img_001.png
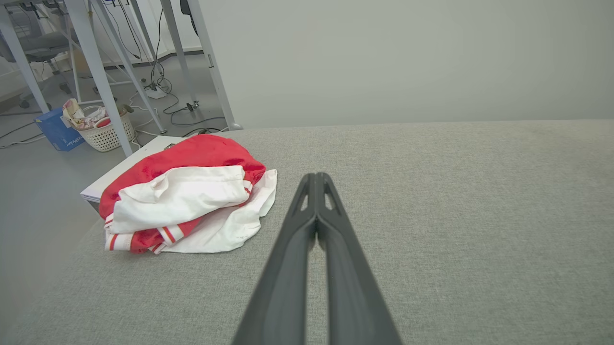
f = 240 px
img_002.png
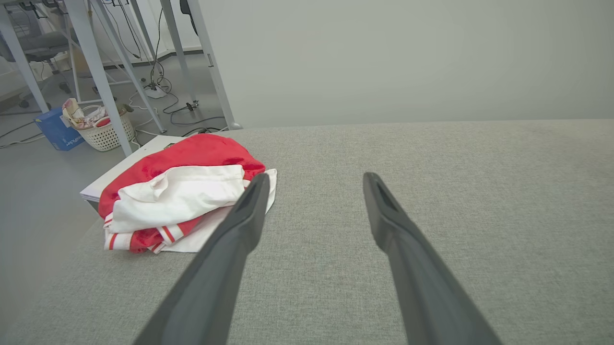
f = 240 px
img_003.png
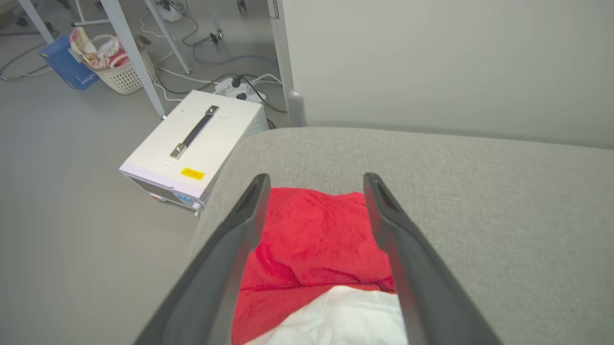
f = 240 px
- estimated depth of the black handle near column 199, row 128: 652 millimeters.
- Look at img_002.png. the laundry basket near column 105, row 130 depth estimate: 1113 millimeters.
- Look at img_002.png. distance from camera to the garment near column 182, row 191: 255 millimeters.
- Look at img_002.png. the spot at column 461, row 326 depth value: 49 millimeters.
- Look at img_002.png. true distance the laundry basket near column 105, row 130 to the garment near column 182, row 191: 1222 millimeters.
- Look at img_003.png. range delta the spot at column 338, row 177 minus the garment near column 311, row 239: 104 millimeters.
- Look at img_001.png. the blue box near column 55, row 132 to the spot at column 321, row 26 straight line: 1479 millimeters.
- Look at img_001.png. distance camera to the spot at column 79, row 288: 239 millimeters.
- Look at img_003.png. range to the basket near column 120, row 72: 949 millimeters.
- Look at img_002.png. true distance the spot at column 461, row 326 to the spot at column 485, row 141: 414 millimeters.
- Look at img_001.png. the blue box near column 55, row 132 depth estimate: 1154 millimeters.
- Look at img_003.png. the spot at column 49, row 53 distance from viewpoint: 929 millimeters.
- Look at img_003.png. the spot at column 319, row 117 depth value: 660 millimeters.
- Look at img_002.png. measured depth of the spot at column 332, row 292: 210 millimeters.
